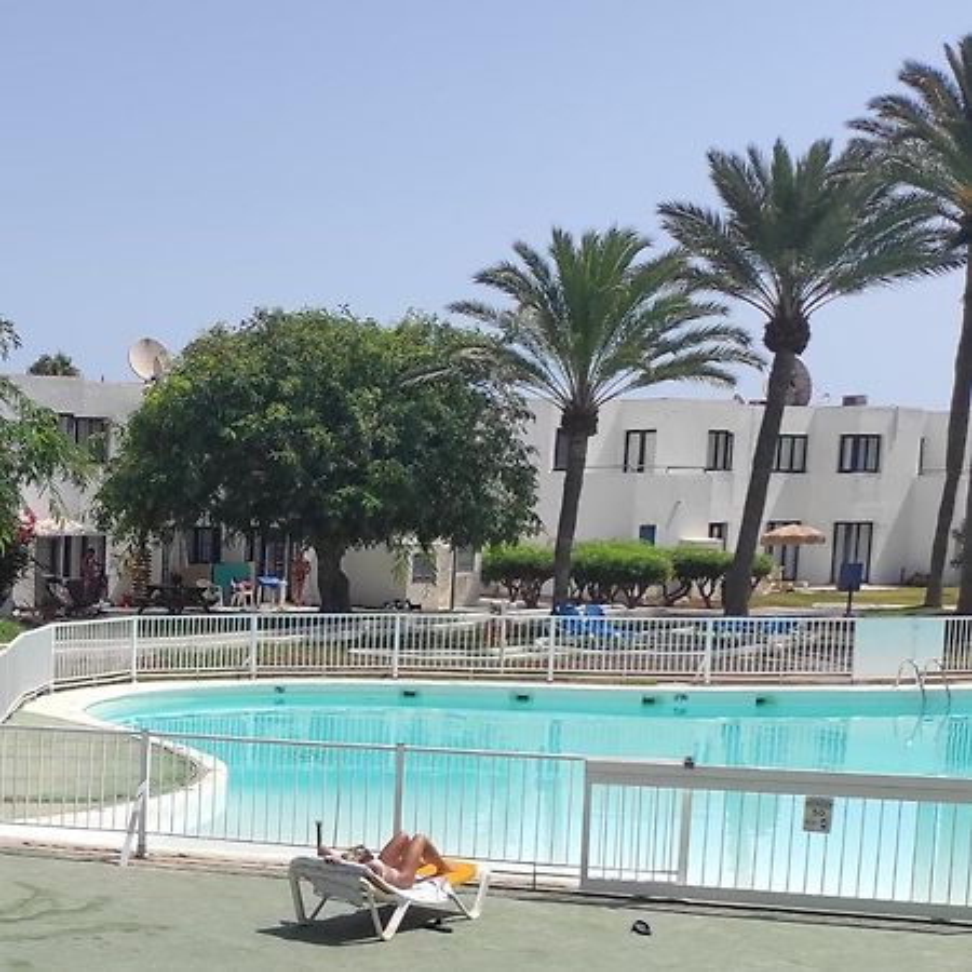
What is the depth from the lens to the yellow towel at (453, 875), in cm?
957.8
